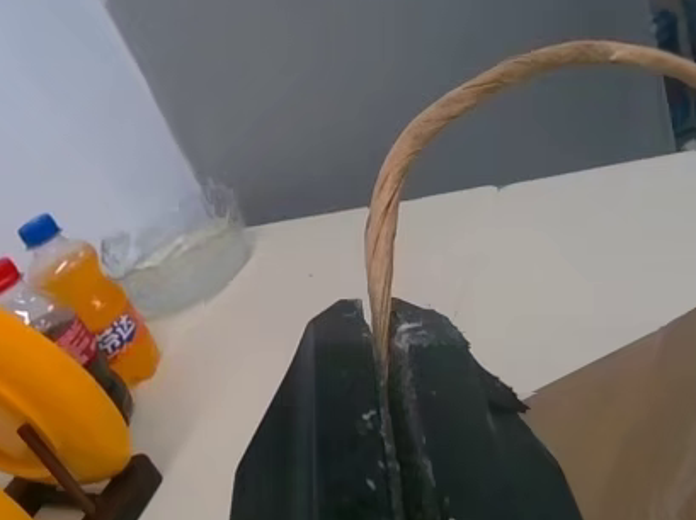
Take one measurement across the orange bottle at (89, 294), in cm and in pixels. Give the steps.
True size ~ 15.6 cm
Edge pixels: (22, 225), (157, 364)
Apparent size = sqrt((157 - 22)**2 + (364 - 225)**2) = 194 px
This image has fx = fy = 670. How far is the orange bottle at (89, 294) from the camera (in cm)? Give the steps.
Depth = focal length * true size / apparent size = 670 * 15.6 / 194 = 53.9 cm
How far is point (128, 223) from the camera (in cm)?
75.3
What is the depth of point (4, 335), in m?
0.328
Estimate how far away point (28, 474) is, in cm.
41.7
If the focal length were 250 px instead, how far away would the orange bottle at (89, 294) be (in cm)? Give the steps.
Depth = focal length * true size / apparent size = 250 * 15.6 / 194 = 20.1 cm
